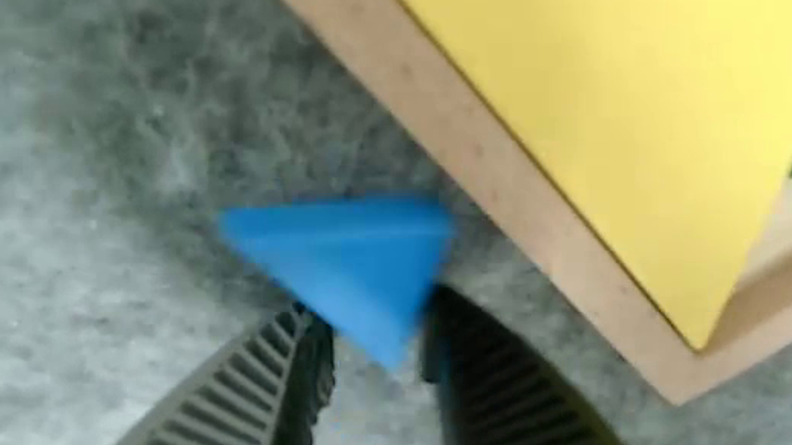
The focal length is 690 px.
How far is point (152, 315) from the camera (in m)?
0.134
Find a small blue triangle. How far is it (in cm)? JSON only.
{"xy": [341, 262], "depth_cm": 11.6}
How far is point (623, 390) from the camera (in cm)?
16.6
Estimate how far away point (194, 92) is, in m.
0.110
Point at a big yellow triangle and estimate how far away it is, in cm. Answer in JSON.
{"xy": [613, 61], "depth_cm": 10.2}
